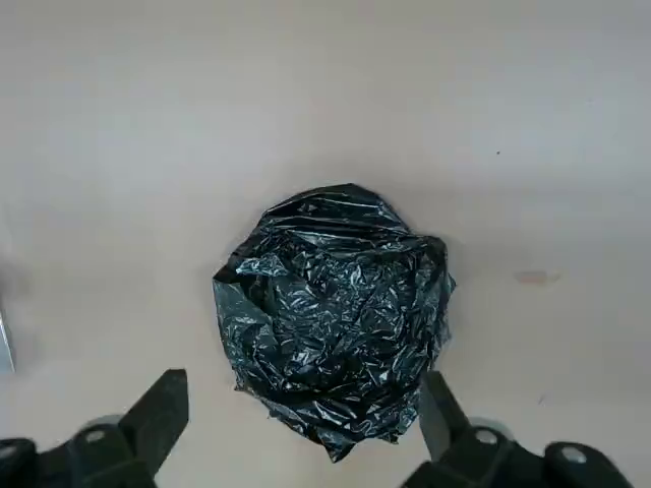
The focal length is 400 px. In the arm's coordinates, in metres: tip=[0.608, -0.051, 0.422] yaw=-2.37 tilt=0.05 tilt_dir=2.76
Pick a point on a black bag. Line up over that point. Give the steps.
Black bag: pixel (331, 297)
Going straight down, the gripper lands at: (320, 239)
Offset right in the picture ~ 0.015 m
Offset up in the picture ~ -0.088 m
Picture right, in the arm's axes = (cos(yaw), sin(yaw)) = (cos(-2.37), sin(-2.37)) = (-0.717, -0.697)
Picture up, in the arm's axes = (-sin(yaw), cos(yaw)) = (0.697, -0.717)
Move = offset right * picture right + offset up * picture up = 0.015 * (-0.717, -0.697) + (-0.088) * (0.697, -0.717) = (-0.072, 0.053) m
New position = tip + move = (0.608, -0.051) + (-0.072, 0.053) = (0.536, 0.002) m
Length of the move = sqrt((-0.072)**2 + 0.053**2) = 0.089 m
Already lined up (within 0.02 m)? 0.089 >= 0.02, so no
